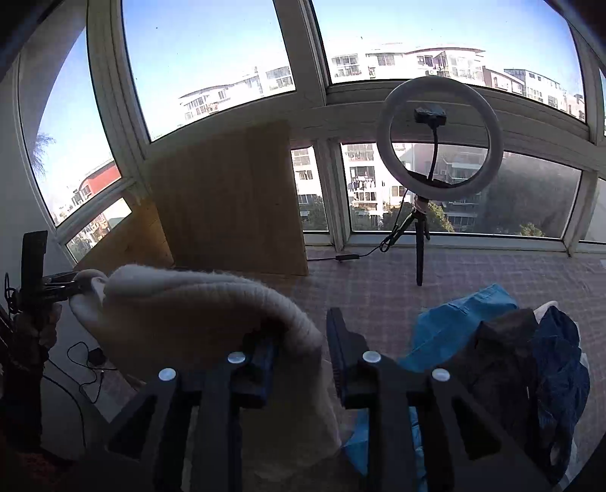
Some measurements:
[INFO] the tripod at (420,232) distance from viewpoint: 52.7cm
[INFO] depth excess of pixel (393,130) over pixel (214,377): 38.1cm
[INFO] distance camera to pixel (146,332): 10.9cm
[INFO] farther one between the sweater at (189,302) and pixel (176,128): pixel (176,128)
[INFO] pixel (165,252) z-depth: 84.5cm
